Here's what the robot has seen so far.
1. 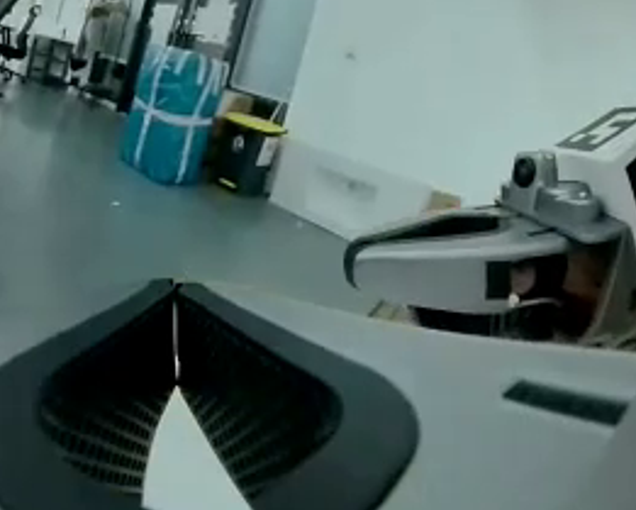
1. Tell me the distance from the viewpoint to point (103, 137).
In camera coordinates, point (103, 137) has a depth of 2.7 m.
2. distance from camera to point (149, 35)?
The z-distance from the camera to point (149, 35) is 3.7 m.
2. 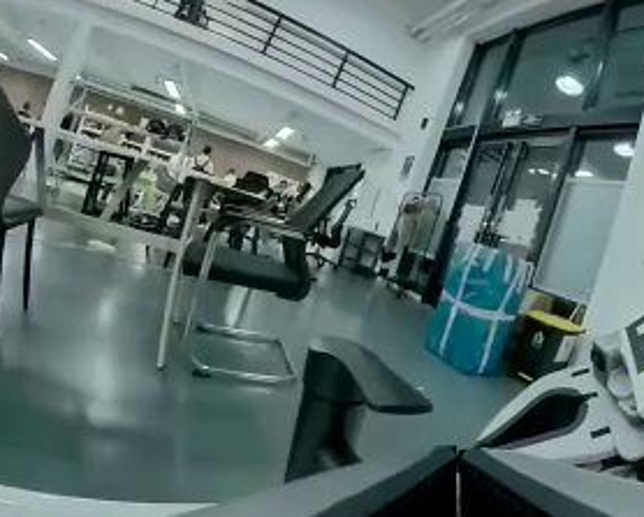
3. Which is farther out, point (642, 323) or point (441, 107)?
Given point (642, 323) and point (441, 107), the farther one from the lens is point (441, 107).
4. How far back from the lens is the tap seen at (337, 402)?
The distance between the lens and the tap seen at (337, 402) is 0.2 m.
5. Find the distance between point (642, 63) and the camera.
Looking through the camera, point (642, 63) is about 2.4 m away.
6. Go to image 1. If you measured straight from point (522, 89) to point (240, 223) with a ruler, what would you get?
The distance of point (522, 89) from point (240, 223) is about 1.9 m.
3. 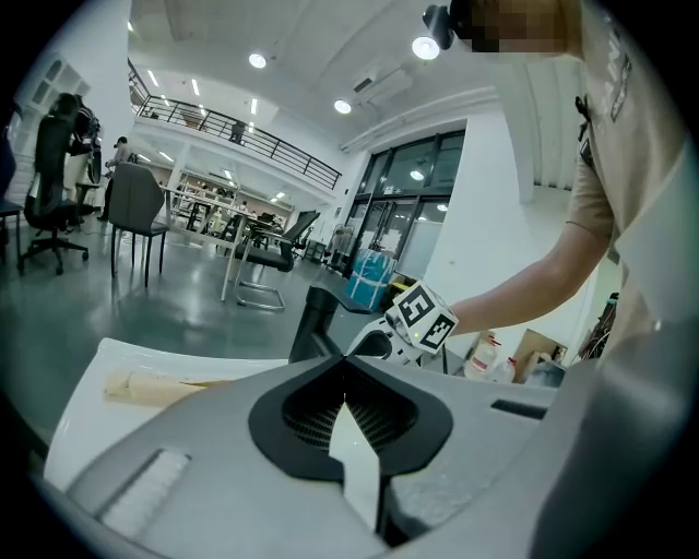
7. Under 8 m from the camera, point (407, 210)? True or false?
True.
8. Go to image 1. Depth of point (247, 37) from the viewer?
The distance between the lens and point (247, 37) is 3.1 m.
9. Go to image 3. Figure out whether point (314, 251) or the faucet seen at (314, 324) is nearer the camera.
Of the faucet seen at (314, 324) and point (314, 251), the one in front from the camera's view is the faucet seen at (314, 324).
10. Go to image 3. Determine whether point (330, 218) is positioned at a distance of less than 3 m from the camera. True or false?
False.
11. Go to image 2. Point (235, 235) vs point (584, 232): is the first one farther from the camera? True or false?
True.
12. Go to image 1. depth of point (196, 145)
The distance between the lens and point (196, 145) is 2.3 m.
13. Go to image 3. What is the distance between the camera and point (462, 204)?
The distance between the lens and point (462, 204) is 2.3 m.
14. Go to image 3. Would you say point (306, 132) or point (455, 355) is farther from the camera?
Out of point (306, 132) and point (455, 355), the one further from the camera is point (306, 132).
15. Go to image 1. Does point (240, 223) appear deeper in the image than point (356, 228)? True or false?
False.
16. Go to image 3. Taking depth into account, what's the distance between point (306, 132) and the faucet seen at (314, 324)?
In the real scene, point (306, 132) and the faucet seen at (314, 324) are separated by 7.1 m, point to point.
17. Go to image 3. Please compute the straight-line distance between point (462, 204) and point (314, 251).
As the crow flies, point (462, 204) to point (314, 251) is 4.7 m.
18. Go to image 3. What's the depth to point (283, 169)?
Relative to the camera, point (283, 169) sits at a depth of 4.6 m.
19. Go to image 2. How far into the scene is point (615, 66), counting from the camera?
The camera depth at point (615, 66) is 2.7 m.
